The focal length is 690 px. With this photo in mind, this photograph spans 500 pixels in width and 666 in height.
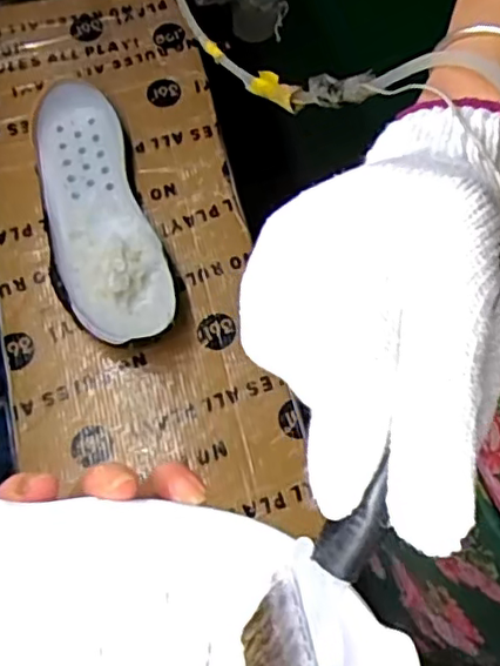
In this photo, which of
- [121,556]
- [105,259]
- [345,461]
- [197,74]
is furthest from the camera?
[197,74]

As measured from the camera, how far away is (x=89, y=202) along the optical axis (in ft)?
2.00

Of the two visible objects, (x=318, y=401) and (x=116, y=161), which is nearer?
(x=318, y=401)

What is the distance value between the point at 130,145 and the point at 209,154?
0.07 metres

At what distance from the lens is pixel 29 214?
620mm

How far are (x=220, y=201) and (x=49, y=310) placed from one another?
181 millimetres

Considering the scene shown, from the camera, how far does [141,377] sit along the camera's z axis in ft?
1.94

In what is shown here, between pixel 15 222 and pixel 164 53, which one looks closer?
pixel 15 222

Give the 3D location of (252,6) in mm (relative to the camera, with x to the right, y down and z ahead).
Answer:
(3, -385, 784)

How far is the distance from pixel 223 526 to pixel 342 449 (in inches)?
2.44

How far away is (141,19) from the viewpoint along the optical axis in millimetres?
680

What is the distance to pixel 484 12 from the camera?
11.59 inches

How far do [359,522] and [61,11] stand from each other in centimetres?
64.5

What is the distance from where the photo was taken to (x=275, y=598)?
0.733ft

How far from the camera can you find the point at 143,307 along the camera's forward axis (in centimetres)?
57.5

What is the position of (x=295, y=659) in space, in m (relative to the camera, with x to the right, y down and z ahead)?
(0.013, 0.092, 0.208)

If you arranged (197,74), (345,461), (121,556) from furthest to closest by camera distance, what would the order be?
(197,74), (121,556), (345,461)

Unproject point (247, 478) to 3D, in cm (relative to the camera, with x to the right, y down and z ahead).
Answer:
(-0.2, 11.5, 57.1)

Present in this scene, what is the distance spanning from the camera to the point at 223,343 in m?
0.60

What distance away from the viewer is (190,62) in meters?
0.68

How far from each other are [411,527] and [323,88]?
297mm

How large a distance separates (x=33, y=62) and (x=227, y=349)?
345 millimetres
